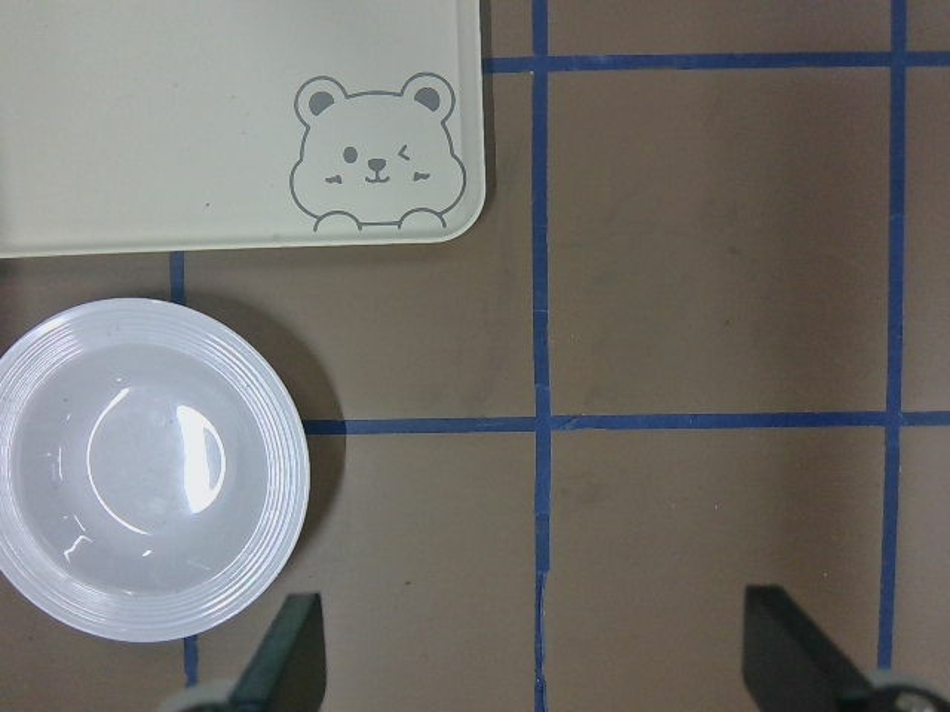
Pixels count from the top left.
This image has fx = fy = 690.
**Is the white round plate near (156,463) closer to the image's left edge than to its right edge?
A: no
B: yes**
B

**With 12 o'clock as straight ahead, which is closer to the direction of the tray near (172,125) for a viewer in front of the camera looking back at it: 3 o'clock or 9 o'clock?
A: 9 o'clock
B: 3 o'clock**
B

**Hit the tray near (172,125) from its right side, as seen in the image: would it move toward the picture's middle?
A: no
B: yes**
A

